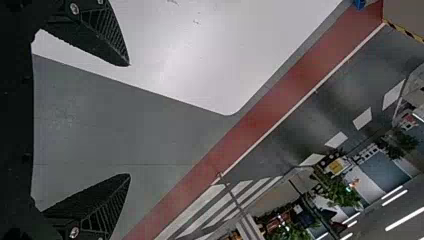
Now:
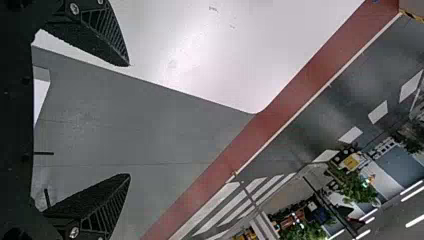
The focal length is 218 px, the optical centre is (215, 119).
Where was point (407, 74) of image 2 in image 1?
[390, 83]
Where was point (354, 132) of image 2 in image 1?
[340, 137]
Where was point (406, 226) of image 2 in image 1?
[386, 230]
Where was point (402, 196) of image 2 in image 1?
[383, 200]
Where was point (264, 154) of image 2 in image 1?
[250, 157]
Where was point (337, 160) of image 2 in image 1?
[323, 164]
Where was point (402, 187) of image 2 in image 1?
[384, 192]
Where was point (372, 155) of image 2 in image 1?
[356, 160]
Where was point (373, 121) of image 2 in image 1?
[358, 127]
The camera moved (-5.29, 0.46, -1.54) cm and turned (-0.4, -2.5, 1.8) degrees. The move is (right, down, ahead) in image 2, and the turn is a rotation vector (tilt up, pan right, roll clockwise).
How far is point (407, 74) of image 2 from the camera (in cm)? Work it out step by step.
Match in image 1: (390, 83)
Lens distortion: small
Without the rotation = (390, 83) rotated by (0.4, 2.5, -1.8) degrees = (405, 74)
Shift in x = 405 - 407 = -2 px, too small to triangulate
Estimated depth: about 468.5 cm
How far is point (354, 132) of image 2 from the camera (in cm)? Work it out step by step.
Match in image 1: (340, 137)
Lens distortion: small
Without the rotation = (340, 137) rotated by (0.4, 2.5, -1.8) degrees = (353, 132)
Shift in x = 353 - 354 = -1 px, too small to triangulate
Estimated depth: about 642.8 cm
